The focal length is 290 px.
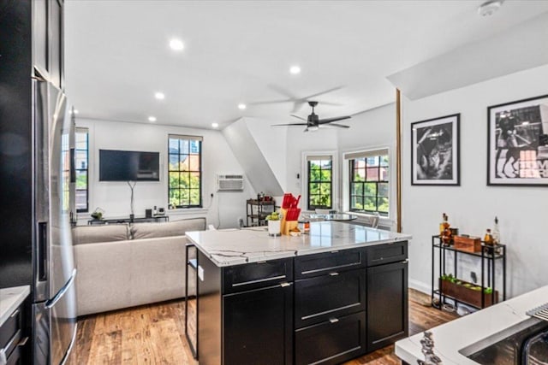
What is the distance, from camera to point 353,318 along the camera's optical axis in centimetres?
224

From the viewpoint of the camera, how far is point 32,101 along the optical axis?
139 cm

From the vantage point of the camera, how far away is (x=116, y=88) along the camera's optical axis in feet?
13.7

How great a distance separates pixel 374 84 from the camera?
4.01 m

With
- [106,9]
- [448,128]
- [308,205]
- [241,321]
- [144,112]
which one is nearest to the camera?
[241,321]

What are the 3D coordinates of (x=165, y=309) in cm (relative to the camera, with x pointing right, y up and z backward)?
(-121, -142, -325)

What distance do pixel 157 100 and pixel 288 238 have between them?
11.8 ft

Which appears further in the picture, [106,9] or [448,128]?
[448,128]

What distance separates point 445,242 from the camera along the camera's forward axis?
3.22 m

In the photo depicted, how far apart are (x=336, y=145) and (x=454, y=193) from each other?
3325mm

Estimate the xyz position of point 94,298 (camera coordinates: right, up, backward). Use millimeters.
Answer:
(-1870, -1214, -3035)

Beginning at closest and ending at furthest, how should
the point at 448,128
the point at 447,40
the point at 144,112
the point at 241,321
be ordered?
the point at 241,321, the point at 447,40, the point at 448,128, the point at 144,112

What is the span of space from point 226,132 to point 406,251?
17.8 feet

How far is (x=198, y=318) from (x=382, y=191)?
4.20 metres

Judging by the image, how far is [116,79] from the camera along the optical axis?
3.81m

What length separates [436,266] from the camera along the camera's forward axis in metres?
3.59

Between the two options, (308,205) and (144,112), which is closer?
(144,112)

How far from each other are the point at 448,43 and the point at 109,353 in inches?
161

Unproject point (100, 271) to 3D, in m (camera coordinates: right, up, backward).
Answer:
(-1.82, -0.93, -3.05)

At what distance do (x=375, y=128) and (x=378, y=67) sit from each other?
2.18 meters

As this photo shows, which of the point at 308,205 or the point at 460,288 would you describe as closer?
the point at 460,288

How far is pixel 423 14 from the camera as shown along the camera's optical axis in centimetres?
227

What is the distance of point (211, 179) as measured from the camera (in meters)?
7.30
